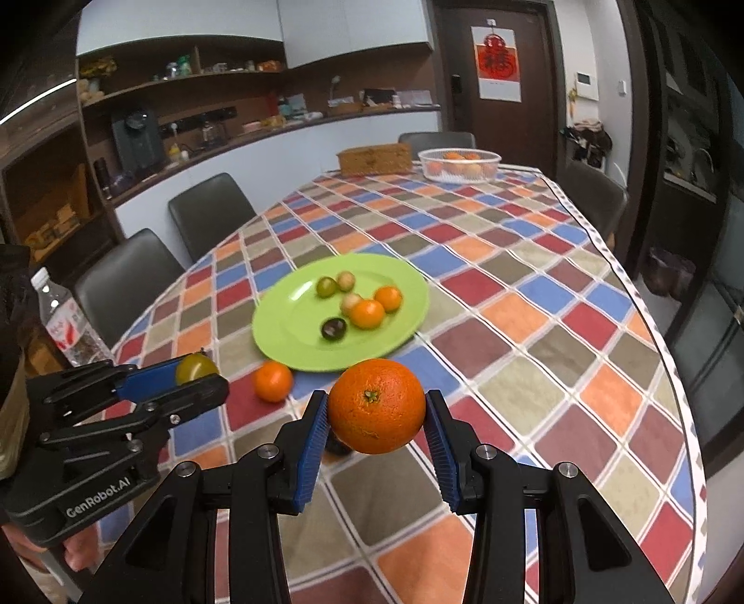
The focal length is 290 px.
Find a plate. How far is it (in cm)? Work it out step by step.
Pixel: (290, 315)
Edges: (255, 339), (426, 283)
Apparent size = sqrt((426 - 255)**2 + (339 - 283)**2) = 180 px
Actual size ~ 21.9 cm
Distance = focal length * actual size / apparent size = 290 * 21.9 / 180 = 35.3 cm
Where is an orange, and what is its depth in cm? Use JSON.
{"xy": [375, 401], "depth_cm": 10.4}
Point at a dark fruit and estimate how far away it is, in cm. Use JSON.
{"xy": [334, 328], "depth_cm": 30.6}
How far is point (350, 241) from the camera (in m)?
0.521
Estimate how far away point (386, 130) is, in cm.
167.7
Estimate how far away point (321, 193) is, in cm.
84.1
